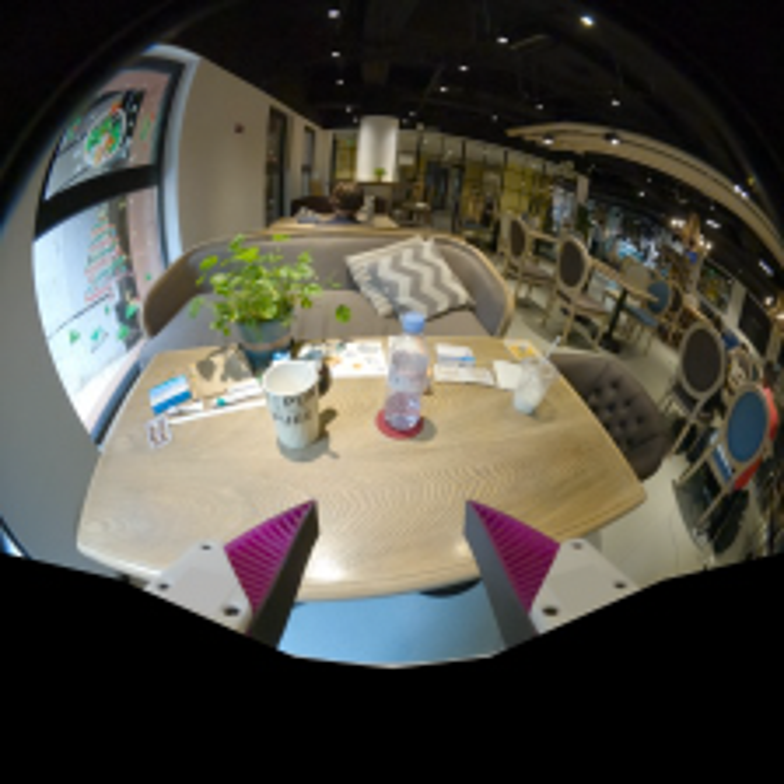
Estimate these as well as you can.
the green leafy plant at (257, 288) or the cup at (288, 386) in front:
The cup.
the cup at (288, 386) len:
14.2 centimetres.
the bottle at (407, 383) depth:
49.7 centimetres.
